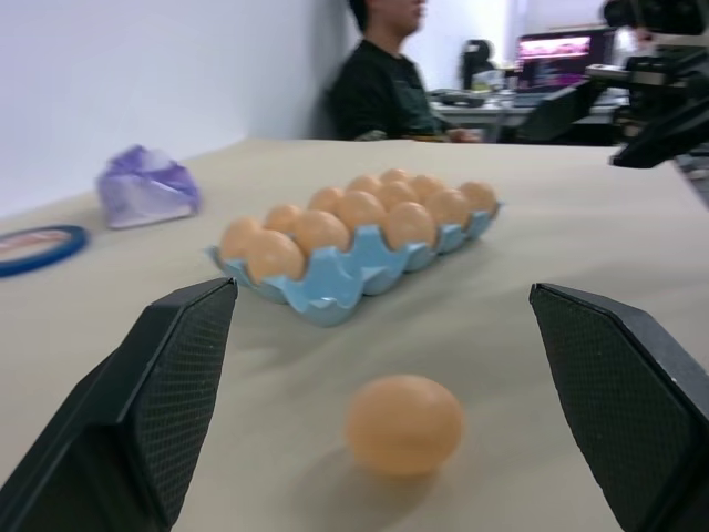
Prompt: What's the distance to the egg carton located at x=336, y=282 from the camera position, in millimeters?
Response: about 272mm

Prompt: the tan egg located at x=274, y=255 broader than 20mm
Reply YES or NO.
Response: YES

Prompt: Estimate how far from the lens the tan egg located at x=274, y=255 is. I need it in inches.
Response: about 11.4in

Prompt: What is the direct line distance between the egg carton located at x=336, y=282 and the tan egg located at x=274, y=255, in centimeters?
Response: about 4.9cm

